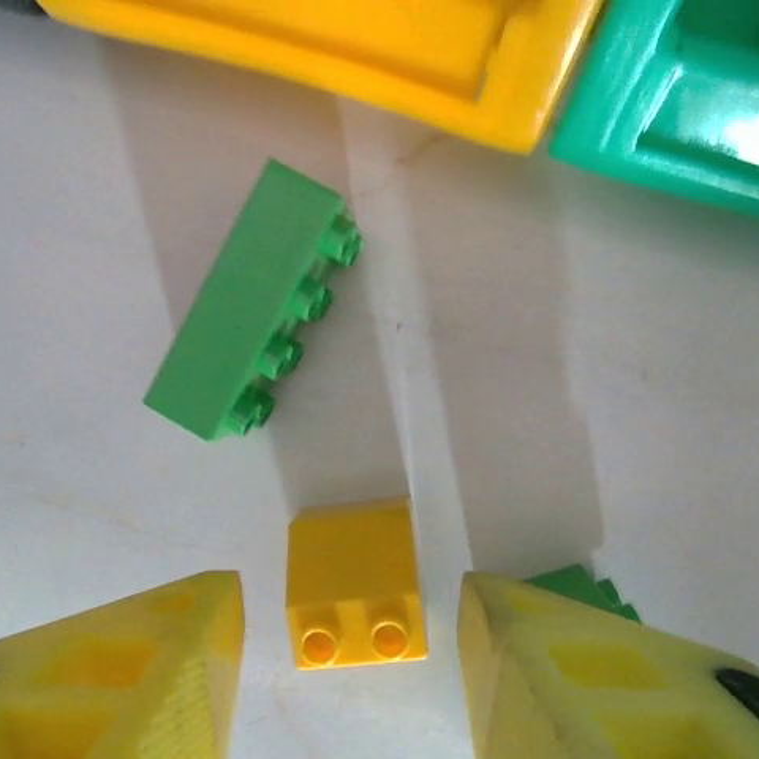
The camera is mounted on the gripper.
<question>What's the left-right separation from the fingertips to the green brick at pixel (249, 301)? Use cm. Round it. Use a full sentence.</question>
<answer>The horizontal offset in the image from the tool tip to the green brick at pixel (249, 301) is 2 centimetres to the left.</answer>
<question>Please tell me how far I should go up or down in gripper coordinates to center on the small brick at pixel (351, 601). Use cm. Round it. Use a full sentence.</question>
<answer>The up/down offset of the small brick at pixel (351, 601) from the tool axis, in gripper coordinates, is 4 centimetres down.</answer>
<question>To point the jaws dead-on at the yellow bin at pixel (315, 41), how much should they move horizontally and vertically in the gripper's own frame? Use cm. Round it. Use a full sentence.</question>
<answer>To center the yellow bin at pixel (315, 41) on the tool axis, the gripper moves 1 centimetre to the left and 8 centimetres up.</answer>
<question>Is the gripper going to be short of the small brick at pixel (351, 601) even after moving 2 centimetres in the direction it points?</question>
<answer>Yes</answer>
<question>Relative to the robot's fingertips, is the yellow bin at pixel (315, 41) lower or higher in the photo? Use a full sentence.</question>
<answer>The yellow bin at pixel (315, 41) is higher in the photo.</answer>
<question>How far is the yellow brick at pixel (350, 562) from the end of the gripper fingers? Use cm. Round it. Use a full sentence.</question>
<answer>The gap from the gripper tips to the yellow brick at pixel (350, 562) is around 6 centimetres.</answer>
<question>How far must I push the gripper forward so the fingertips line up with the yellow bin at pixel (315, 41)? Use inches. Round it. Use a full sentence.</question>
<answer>The along-axis distance from the fingertips to the yellow bin at pixel (315, 41) works out to 3 inches.</answer>
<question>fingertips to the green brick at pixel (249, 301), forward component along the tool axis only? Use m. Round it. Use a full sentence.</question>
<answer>The axial distance from the jaws to the green brick at pixel (249, 301) is 0.07 metres.</answer>
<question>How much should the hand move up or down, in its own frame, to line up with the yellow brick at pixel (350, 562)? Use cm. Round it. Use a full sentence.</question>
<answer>The up/down move of the end effector in its own frame that lines it up with the yellow brick at pixel (350, 562) is 4 centimetres down.</answer>
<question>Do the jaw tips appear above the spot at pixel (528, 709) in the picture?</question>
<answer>Yes.</answer>
